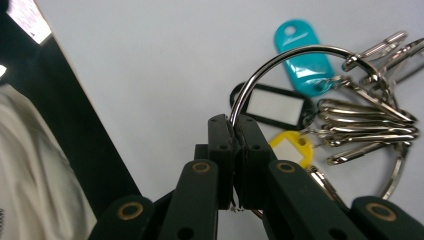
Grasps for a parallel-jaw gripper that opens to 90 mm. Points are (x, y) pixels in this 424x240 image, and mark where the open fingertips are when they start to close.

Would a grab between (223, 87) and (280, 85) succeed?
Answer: No

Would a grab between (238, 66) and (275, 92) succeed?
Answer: Yes

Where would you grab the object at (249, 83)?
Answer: [[236, 67], [275, 93]]

